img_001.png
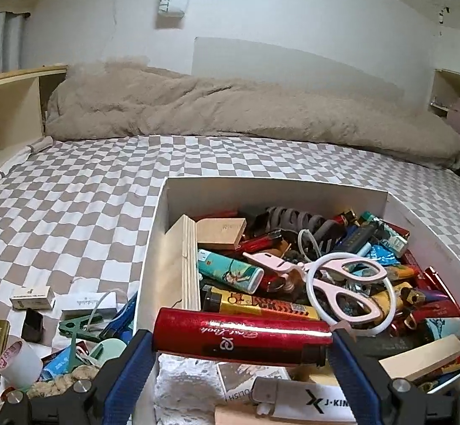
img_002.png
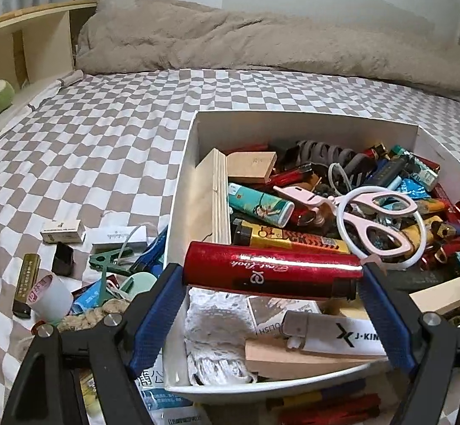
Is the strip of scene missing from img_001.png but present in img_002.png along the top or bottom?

Bottom.

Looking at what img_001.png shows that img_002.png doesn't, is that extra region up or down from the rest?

Up.

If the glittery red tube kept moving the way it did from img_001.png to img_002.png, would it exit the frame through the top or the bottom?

The top.

